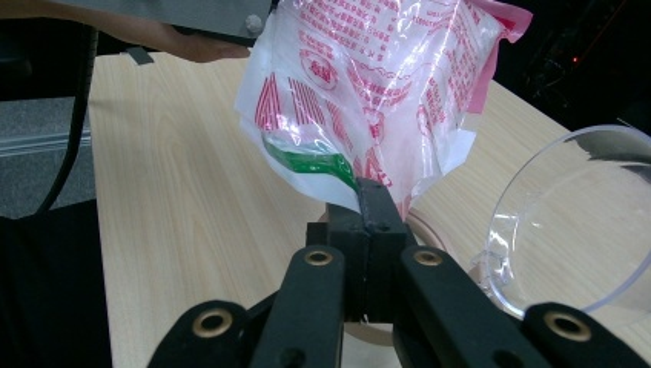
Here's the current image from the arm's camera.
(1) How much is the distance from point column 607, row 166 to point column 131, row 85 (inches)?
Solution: 17.8 inches
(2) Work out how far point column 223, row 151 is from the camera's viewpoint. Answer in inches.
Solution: 13.5 inches
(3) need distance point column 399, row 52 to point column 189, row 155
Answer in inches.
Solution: 10.2 inches
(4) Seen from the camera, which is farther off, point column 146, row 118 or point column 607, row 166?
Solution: point column 146, row 118
